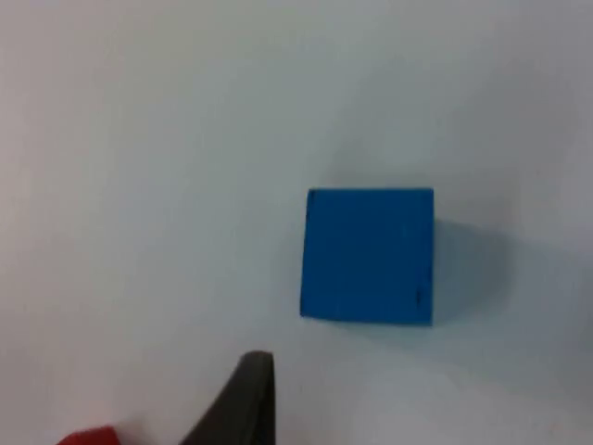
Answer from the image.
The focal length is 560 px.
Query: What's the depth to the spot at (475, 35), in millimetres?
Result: 288 millimetres
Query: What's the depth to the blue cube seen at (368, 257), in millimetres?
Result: 221 millimetres
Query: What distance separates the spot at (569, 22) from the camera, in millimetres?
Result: 277 millimetres
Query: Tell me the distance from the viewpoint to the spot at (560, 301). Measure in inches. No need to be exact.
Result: 10 inches
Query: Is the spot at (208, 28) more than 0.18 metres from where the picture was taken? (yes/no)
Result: yes
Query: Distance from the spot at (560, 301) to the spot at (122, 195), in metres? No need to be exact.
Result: 0.23 metres
